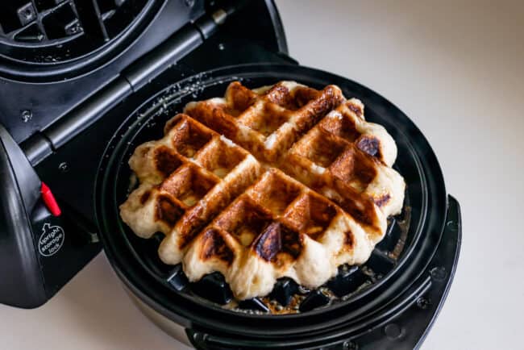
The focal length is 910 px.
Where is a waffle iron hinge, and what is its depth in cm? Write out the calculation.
Position in the image: (124, 85)
Edge pixels: (27, 156), (243, 2)
Span in the image = √((243 − 27)² + (156 − 2)²) = 265 px
True span ≈ 16.5 cm
Depth = focal length × true span ÷ span in the image = 910 × 16.5 ÷ 265 = 56.7 cm
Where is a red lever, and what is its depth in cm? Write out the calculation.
Position in the image: (50, 200)
Edge pixels: (42, 182), (58, 215)
Span in the image = √((58 − 42)² + (215 − 182)²) = 37 px
True span ≈ 2.0 cm
Depth = focal length × true span ÷ span in the image = 910 × 2.0 ÷ 37 = 49.2 cm
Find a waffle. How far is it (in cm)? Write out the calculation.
Position in the image: (265, 185)
Edge pixels: (120, 207), (401, 176)
Span in the image = √((401 − 120)² + (207 − 176)²) = 283 px
True span ≈ 15.8 cm
Depth = focal length × true span ÷ span in the image = 910 × 15.8 ÷ 283 = 50.8 cm
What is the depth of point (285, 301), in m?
0.48
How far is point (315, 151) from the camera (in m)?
0.54
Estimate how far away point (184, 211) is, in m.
0.49
